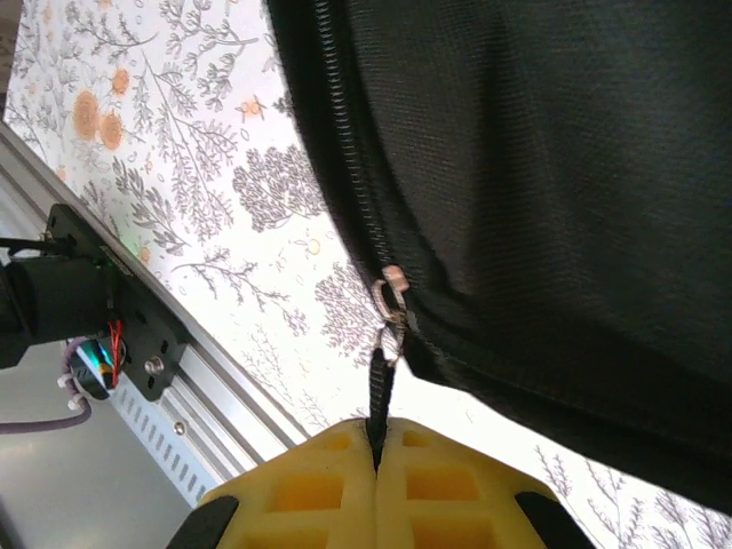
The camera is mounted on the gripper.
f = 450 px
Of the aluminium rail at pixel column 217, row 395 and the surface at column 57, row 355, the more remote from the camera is the surface at column 57, row 355.
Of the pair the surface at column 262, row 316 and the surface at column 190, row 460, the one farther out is the surface at column 190, row 460.
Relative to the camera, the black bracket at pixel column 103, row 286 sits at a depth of 34.1 cm.
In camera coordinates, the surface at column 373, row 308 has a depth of 24.4 cm.
